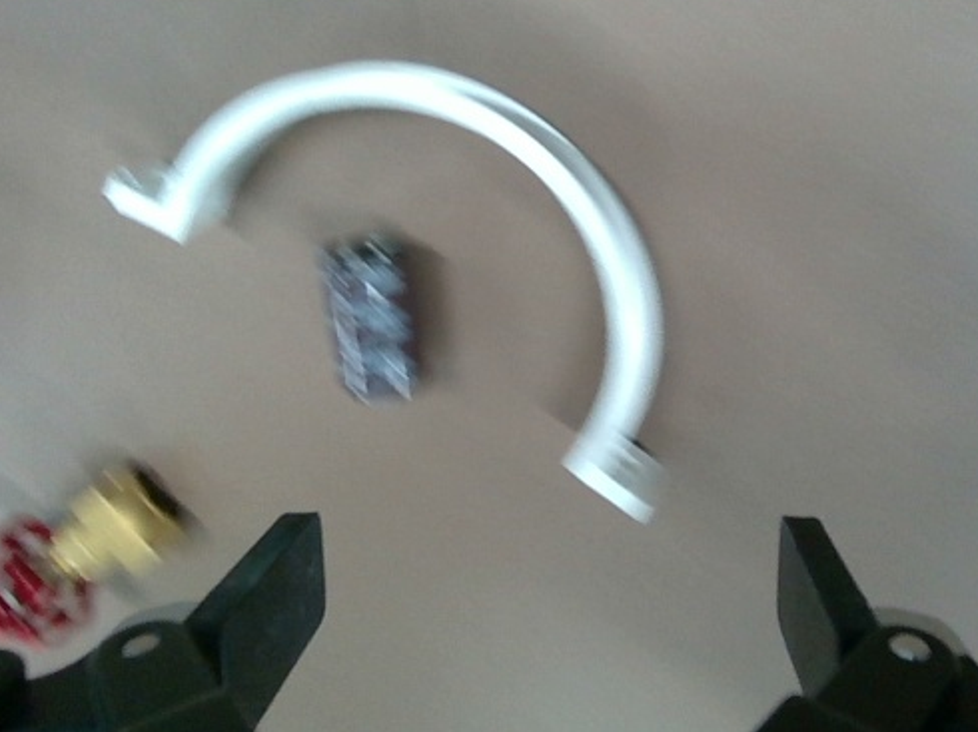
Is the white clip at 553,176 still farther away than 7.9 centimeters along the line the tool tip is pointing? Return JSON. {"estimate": false}
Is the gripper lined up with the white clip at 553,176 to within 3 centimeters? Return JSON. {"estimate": false}
